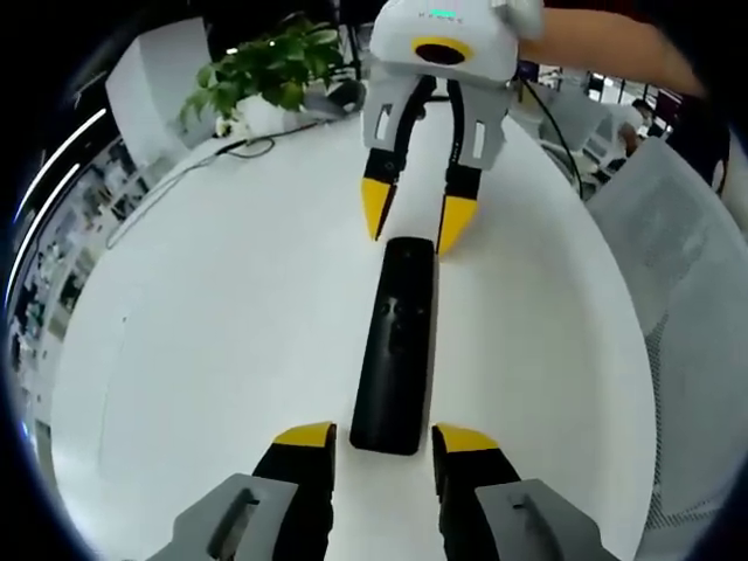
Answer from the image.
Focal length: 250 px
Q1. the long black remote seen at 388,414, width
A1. 3.9 centimeters, roughly.

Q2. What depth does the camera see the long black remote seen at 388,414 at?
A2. Close to 12.6 centimeters.

